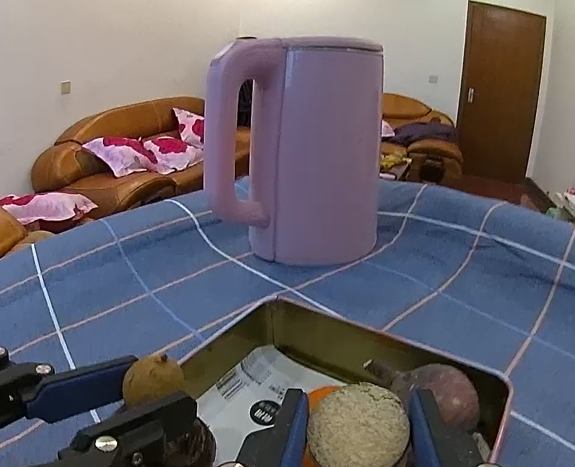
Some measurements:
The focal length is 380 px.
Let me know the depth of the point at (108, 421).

10.5 centimetres

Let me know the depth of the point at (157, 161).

234.3 centimetres

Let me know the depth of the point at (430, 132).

326.3 centimetres

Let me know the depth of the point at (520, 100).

346.4 centimetres

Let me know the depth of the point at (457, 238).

35.8 centimetres

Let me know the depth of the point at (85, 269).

34.3 centimetres

